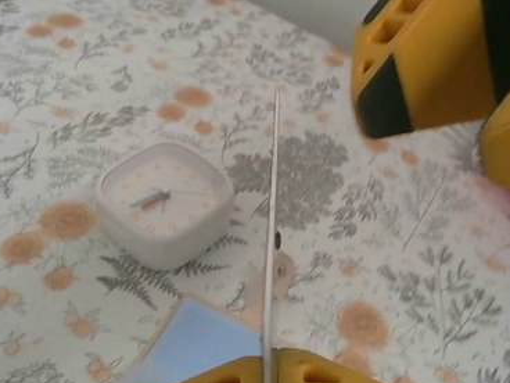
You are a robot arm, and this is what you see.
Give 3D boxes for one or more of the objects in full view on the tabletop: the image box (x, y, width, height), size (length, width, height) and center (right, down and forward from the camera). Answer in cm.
- white alarm clock: [94, 142, 140, 129], [9.6, 9.2, 4.5], [-7.1, 1.4, 42.1] cm

